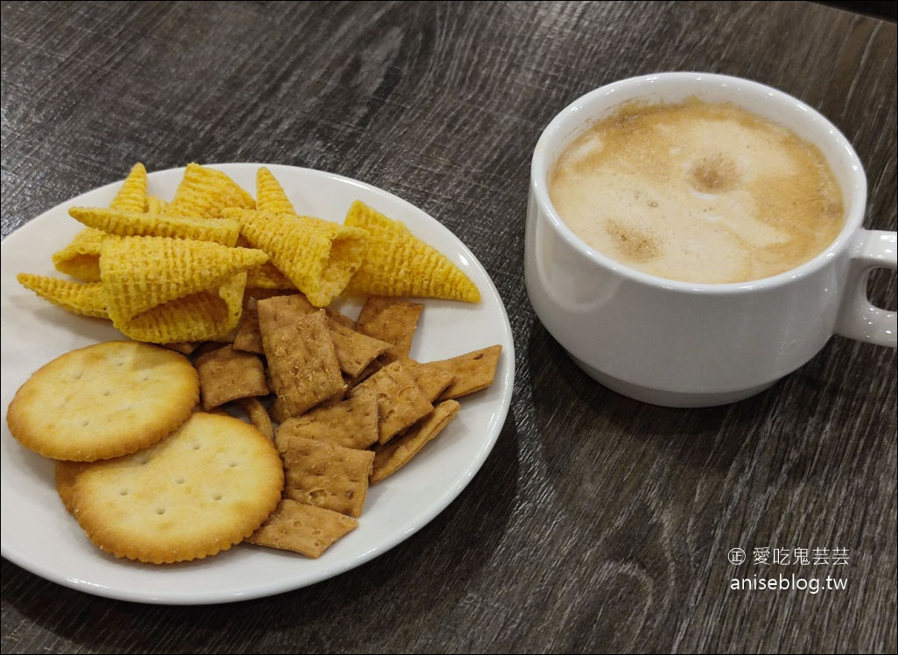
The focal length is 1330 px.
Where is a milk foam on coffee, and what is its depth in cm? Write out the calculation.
Position in the image: (697, 193)
Edge pixels: (551, 174), (842, 209)
Apparent size = √((842 - 551)² + (209 - 174)²) = 293 px
Physical size ≈ 7.1 cm
Distance from the camera = focal length × physical size / apparent size = 1330 × 7.1 / 293 = 32.2 cm
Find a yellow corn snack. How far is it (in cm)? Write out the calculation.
Position in the image: (157, 225)
Edge pixels: (68, 212), (239, 234)
Apparent size = √((239 - 68)² + (234 - 212)²) = 172 px
Physical size ≈ 4.3 cm
Distance from the camera = focal length × physical size / apparent size = 1330 × 4.3 / 172 = 33.2 cm
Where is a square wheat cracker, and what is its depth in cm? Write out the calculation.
Position in the image: (326, 475)
Edge pixels: (281, 457), (368, 489)
Apparent size = √((368 - 281)² + (489 - 457)²) = 93 px
Physical size ≈ 2.1 cm
Distance from the camera = focal length × physical size / apparent size = 1330 × 2.1 / 93 = 30.0 cm
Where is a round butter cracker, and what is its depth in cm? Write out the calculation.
Position in the image: (180, 492)
Edge pixels: (78, 521), (281, 463)
Apparent size = √((281 - 78)² + (521 - 463)²) = 211 px
Physical size ≈ 4.8 cm
Distance from the camera = focal length × physical size / apparent size = 1330 × 4.8 / 211 = 30.3 cm
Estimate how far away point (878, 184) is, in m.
0.395
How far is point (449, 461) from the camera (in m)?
0.308
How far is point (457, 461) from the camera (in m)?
0.307
